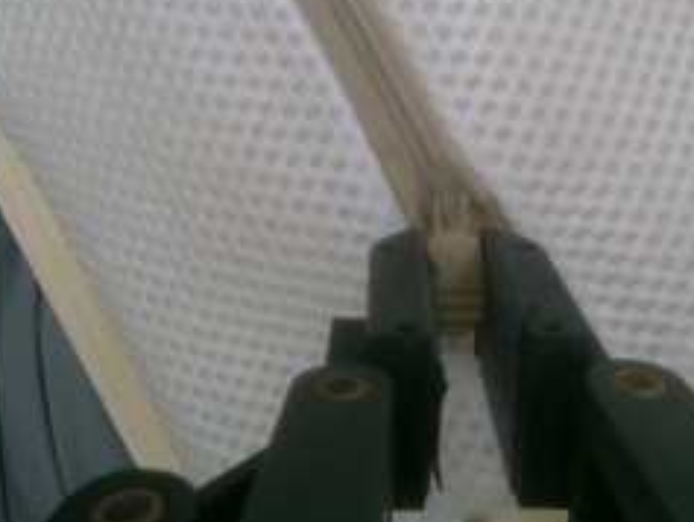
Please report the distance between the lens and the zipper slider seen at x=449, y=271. Approx. 96 mm.
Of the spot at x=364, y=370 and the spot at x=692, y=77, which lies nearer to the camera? The spot at x=364, y=370.
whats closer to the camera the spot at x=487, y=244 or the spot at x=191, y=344 The spot at x=487, y=244.
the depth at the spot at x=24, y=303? Approx. 221 mm.
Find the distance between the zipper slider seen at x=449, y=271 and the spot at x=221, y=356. Approx. 44 mm.
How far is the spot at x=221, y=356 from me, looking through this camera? Approx. 114 mm.
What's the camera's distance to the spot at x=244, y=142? Approx. 109 mm.
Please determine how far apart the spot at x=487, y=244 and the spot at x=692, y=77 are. Approx. 63 mm.
